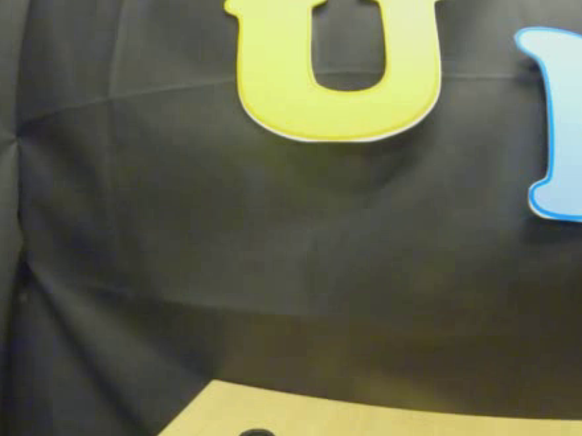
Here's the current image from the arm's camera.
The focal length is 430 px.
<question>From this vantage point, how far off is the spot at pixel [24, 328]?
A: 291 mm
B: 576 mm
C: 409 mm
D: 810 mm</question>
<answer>D</answer>
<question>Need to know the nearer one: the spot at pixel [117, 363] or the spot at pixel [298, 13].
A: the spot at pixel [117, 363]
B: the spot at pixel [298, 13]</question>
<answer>B</answer>
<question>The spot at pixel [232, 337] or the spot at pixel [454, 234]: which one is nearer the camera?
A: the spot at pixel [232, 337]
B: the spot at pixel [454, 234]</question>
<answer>B</answer>
